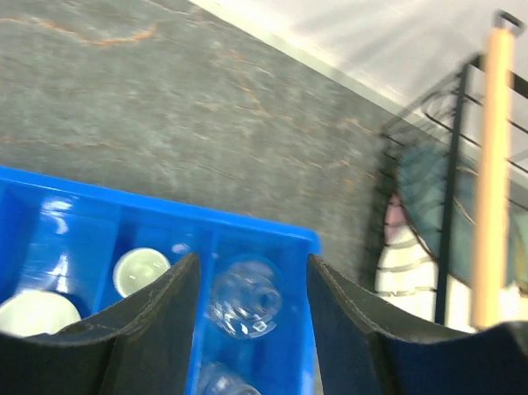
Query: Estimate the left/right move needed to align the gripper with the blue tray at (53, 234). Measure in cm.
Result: left by 17.9 centimetres
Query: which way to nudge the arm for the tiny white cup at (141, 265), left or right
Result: left
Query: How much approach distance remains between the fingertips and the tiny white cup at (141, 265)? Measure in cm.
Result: 7.8 centimetres
